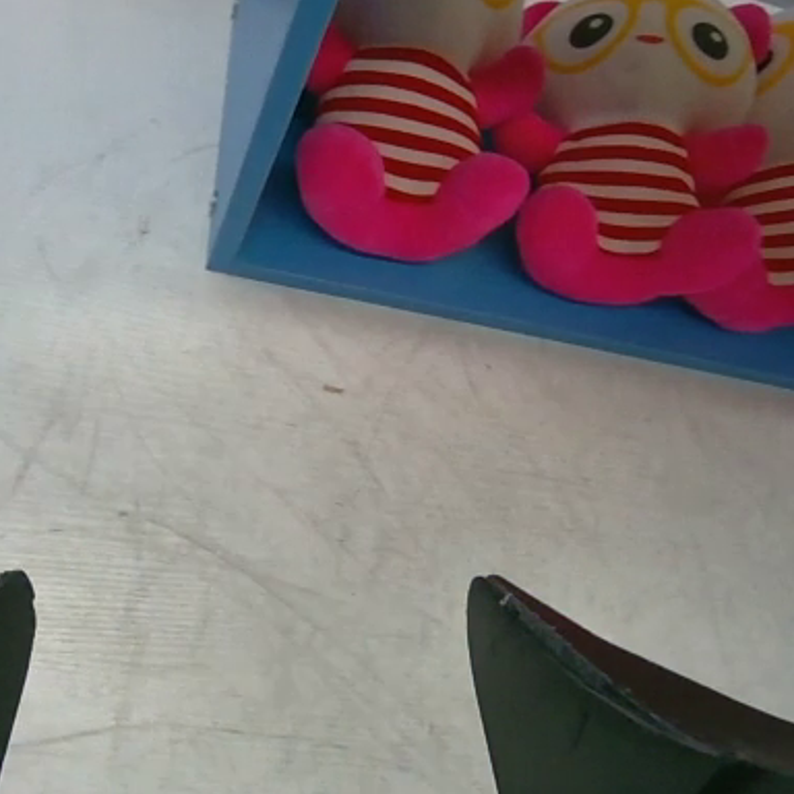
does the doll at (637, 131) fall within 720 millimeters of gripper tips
Yes.
